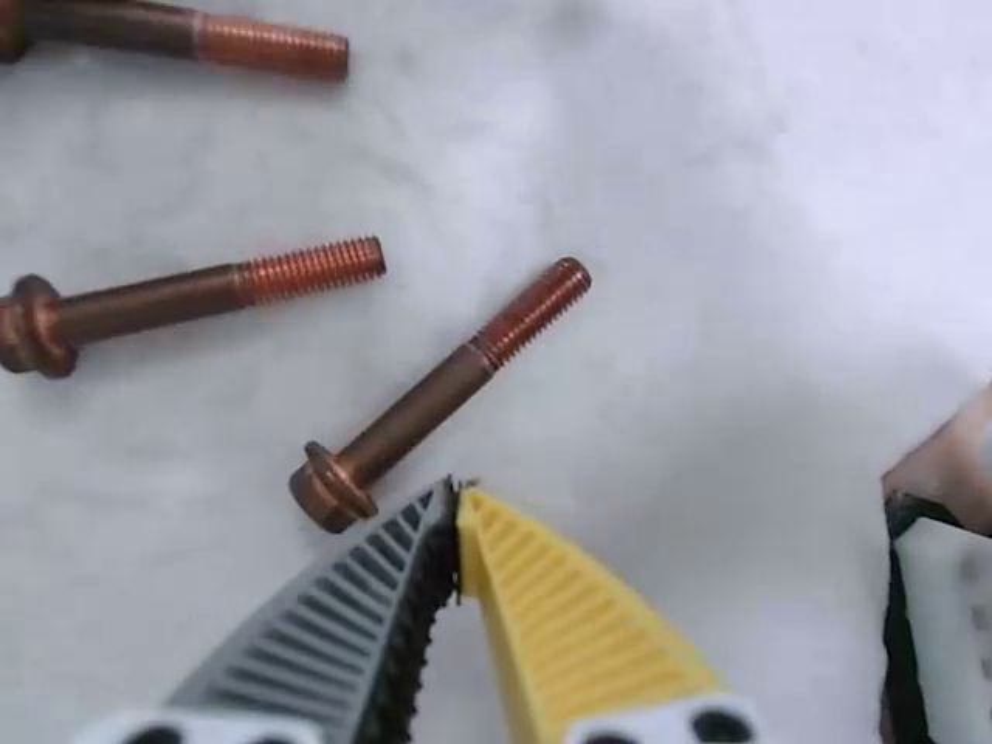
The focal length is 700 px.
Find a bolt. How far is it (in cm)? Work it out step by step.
Pixel: (442, 396)
Opposite edges: (306, 513), (560, 259)
Span in the image = sqrt((560 - 306)**2 + (513 - 259)**2) = 359 px
Physical span ~ 7.6 cm
Distance = focal length * physical span / span in the image = 700 * 7.6 / 359 = 14.8 cm
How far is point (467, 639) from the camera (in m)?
0.15
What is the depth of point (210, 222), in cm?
15.0
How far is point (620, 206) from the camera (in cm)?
15.5
